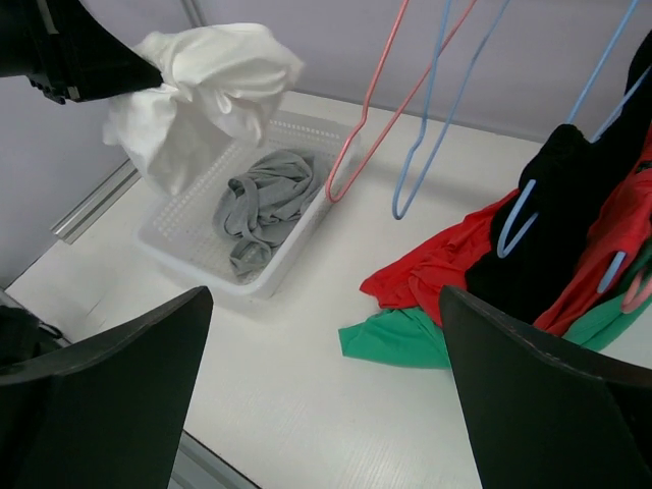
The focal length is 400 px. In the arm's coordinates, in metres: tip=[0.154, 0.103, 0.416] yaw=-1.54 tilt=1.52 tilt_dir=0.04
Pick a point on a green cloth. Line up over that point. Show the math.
Green cloth: at (397, 336)
Going straight down, the gripper lands at: (385, 462)
Error right in the picture ≈ 0.030 m
Error up in the picture ≈ 0.147 m
Picture right, in the arm's axes = (cos(yaw), sin(yaw)) = (cos(-1.54), sin(-1.54)) = (0.031, -1.000)
Picture up, in the arm's axes = (-sin(yaw), cos(yaw)) = (1.000, 0.031)
Move = error right × picture right + error up × picture up = 0.030 × (0.031, -1.000) + 0.147 × (1.000, 0.031) = (0.148, -0.025) m
Goal = tip + move = (0.154, 0.103) + (0.148, -0.025) = (0.302, 0.078) m
Distance to move = √(0.148² + (-0.025)²) = 0.150 m
Lined up already (within 0.02 m)? 0.150 ≥ 0.02, so no
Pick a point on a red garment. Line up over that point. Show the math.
Red garment: at (413, 280)
Going straight down, the gripper lands at: (385, 462)
Error right in the picture ≈ 0.058 m
Error up in the picture ≈ 0.214 m
Picture right, in the arm's axes = (cos(yaw), sin(yaw)) = (cos(-1.54), sin(-1.54)) = (0.031, -1.000)
Picture up, in the arm's axes = (-sin(yaw), cos(yaw)) = (1.000, 0.031)
Move = error right × picture right + error up × picture up = 0.058 × (0.031, -1.000) + 0.214 × (1.000, 0.031) = (0.216, -0.051) m
Goal = tip + move = (0.154, 0.103) + (0.216, -0.051) = (0.370, 0.052) m
Distance to move = √(0.216² + (-0.051)²) = 0.222 m
Lined up already (within 0.02 m)? 0.222 ≥ 0.02, so no
